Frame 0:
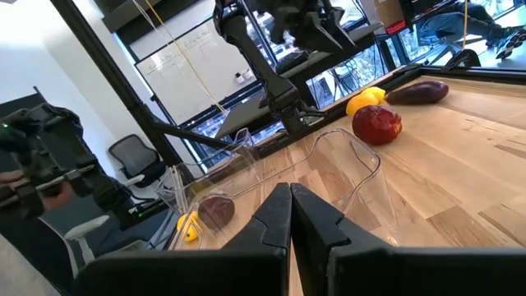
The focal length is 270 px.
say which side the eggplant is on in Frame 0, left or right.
Right.

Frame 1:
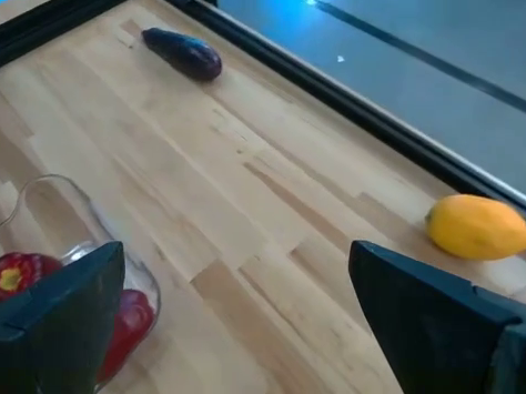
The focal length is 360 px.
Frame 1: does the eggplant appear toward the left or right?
Left.

